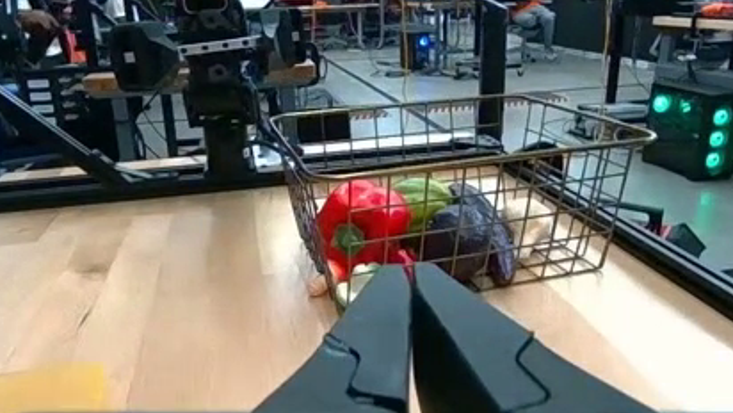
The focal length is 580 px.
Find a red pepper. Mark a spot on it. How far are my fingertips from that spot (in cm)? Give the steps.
Where the fingertips would meet: pixel (400, 297), depth ≈ 10.9 cm
Red pepper: pixel (363, 216), depth ≈ 48.0 cm
Forward = object depth − fingertip depth = 48.0 − 10.9 = 37.1 cm
Right of the fingertips ≈ 0.6 cm
Down from the fingertips ≈ -0.4 cm
Total distance = √(forward² + right² + down²) = √(37.1² + 0.6² + (-0.4)²) = 37.1 cm
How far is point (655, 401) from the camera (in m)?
0.346
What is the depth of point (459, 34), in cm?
489.3
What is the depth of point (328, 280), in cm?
49.1
